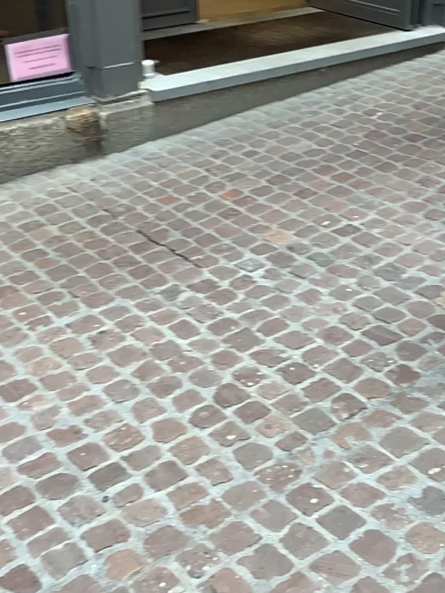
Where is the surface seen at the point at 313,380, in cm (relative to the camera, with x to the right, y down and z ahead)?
(26, 24, 272)

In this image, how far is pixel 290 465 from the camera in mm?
2404

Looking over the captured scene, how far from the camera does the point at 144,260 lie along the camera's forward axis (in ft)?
11.3

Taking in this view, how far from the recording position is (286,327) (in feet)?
9.78

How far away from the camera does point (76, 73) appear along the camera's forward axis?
169 inches

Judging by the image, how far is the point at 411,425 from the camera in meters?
2.50

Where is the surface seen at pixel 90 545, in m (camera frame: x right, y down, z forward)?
(-0.30, 0.58, 2.21)

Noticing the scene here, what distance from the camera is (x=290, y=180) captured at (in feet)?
13.1

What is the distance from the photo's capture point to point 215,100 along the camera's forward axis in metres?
4.65

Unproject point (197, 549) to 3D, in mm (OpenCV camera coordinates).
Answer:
(-57, 582, 2167)

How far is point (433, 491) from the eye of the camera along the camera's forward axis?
226cm

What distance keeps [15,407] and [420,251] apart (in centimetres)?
151

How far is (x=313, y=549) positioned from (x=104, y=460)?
25.2 inches

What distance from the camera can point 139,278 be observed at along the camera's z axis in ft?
10.9
